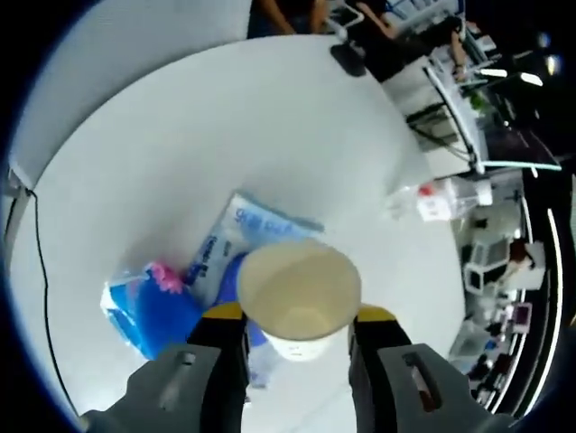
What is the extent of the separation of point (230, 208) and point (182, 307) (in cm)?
10.7

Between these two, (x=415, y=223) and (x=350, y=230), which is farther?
(x=415, y=223)

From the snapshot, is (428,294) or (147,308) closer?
(147,308)

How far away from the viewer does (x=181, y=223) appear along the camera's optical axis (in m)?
0.171

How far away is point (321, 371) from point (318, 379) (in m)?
0.017

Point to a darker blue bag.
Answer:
(144, 302)

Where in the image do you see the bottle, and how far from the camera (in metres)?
(441, 200), 0.194 metres

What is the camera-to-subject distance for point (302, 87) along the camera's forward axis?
249mm

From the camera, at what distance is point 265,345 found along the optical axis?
177mm

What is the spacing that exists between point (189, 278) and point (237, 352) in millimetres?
127

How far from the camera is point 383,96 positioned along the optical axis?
0.342 metres

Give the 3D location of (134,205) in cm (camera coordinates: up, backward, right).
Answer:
(1.2, -15.1, -16.0)

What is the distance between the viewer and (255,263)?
0.109 meters

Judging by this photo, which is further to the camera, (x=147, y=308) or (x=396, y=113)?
(x=396, y=113)

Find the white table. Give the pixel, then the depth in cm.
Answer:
(180, 117), 17.6 cm

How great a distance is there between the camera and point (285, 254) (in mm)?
114

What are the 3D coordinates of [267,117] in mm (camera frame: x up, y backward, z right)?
(125, -220, -27)

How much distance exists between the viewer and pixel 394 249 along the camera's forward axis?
0.950 ft

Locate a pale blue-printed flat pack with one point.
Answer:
[232, 242]

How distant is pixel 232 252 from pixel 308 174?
129 millimetres

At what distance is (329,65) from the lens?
11.15 inches
